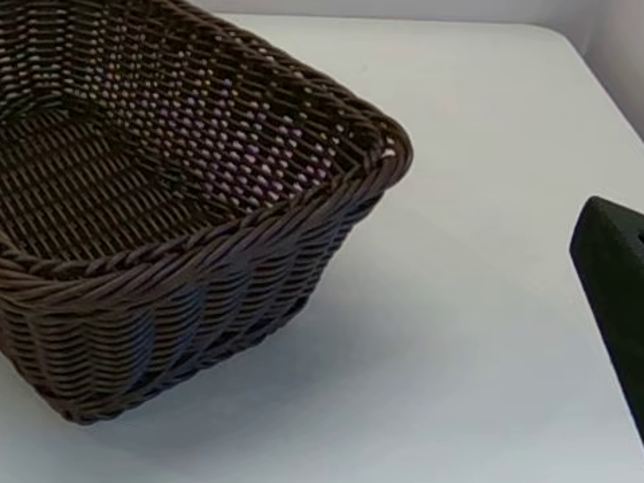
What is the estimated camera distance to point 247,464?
33.7cm

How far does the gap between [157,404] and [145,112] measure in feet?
0.657

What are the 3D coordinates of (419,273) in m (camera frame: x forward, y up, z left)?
(0.448, -0.016, -0.046)

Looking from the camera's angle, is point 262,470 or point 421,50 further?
point 421,50

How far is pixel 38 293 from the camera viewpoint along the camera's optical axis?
0.911 feet

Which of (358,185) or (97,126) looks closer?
(358,185)

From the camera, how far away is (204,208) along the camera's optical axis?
462 mm

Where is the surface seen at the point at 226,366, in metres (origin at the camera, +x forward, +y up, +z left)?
(0.376, -0.055, 0.043)

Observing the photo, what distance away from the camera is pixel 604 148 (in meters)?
0.570

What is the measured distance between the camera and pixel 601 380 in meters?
0.403

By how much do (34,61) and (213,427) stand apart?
0.286 meters

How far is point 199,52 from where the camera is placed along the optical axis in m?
0.454

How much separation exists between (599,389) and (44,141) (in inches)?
12.70

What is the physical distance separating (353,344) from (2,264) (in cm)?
17.3

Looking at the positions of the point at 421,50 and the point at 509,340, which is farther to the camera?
the point at 421,50

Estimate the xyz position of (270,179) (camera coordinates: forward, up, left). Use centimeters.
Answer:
(43.0, 3.1, 2.7)

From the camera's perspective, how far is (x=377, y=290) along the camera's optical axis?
43.2 centimetres

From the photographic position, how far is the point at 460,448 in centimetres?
35.8

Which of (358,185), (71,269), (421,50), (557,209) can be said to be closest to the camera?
(71,269)

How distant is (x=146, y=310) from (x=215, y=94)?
0.183m

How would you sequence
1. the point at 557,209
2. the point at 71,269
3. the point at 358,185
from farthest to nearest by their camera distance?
the point at 557,209
the point at 358,185
the point at 71,269

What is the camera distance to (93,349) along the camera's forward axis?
300 millimetres
